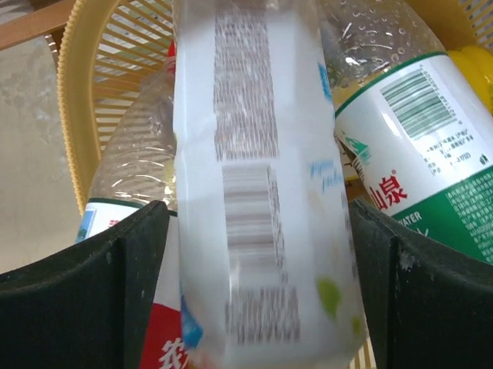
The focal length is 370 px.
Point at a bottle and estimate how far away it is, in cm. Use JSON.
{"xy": [445, 175], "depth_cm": 14.7}
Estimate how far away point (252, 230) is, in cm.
12.6
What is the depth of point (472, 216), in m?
0.143
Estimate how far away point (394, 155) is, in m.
0.155
